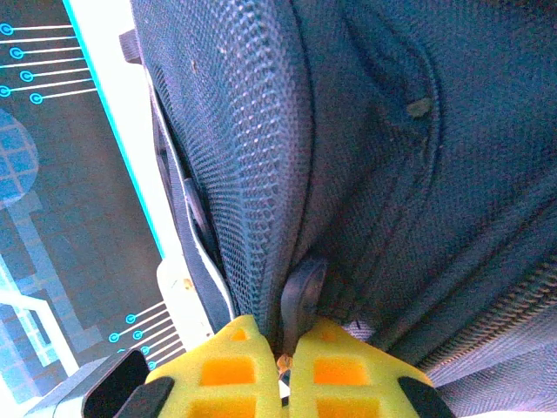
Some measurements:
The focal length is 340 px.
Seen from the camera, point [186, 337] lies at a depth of four hundred sixty-six millimetres.
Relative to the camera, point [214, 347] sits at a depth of seventy-four millimetres.
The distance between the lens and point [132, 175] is six hundred fifty-five millimetres.
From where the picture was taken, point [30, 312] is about five hundred seventy millimetres away.
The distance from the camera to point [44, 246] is five hundred eighty-one millimetres.
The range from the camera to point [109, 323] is six hundred forty-one millimetres.
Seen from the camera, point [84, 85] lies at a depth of six hundred eleven millimetres.
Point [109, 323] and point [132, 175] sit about two hundred eighty-five millimetres from each other.
